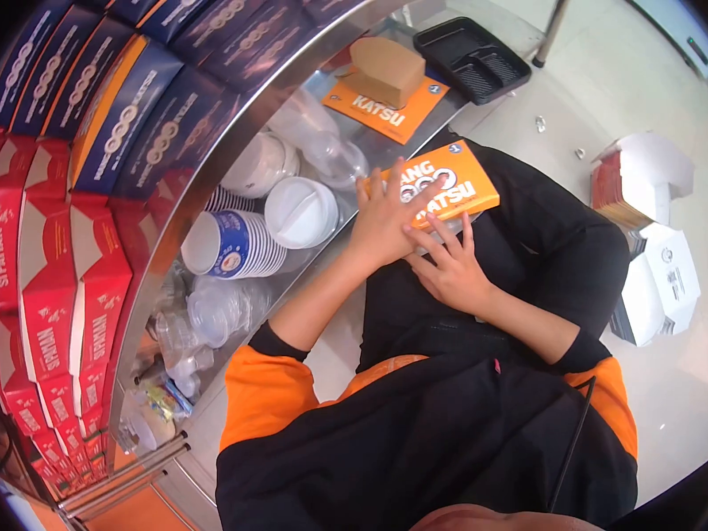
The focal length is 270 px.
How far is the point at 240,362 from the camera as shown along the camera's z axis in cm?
32.4

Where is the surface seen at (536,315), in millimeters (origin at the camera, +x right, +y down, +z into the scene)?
(250, 67, 311)

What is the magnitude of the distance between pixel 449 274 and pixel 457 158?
17.2 cm

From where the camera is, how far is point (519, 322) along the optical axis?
311 millimetres

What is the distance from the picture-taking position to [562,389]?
216mm

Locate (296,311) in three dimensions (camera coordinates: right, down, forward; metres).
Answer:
(-0.074, 0.059, 0.346)

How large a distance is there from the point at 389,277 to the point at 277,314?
0.210 metres

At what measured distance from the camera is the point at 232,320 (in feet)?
1.768

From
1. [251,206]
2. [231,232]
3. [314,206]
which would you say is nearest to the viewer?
[231,232]

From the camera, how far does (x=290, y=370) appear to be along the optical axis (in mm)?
318

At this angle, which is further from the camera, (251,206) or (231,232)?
(251,206)

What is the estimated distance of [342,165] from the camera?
49.8 centimetres

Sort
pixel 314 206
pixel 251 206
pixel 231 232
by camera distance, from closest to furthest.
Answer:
1. pixel 231 232
2. pixel 314 206
3. pixel 251 206

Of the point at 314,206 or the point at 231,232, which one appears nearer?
the point at 231,232

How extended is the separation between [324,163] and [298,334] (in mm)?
277

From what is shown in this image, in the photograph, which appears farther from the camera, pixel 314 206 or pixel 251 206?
pixel 251 206

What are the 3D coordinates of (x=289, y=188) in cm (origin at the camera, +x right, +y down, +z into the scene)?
(-11.9, -14.3, 48.3)

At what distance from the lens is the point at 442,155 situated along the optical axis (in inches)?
14.44

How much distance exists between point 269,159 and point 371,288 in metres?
0.301

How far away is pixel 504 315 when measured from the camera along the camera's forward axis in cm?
32.2

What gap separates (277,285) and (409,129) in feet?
1.571

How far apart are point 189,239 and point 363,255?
306 mm

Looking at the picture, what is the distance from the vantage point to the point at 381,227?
1.162 feet
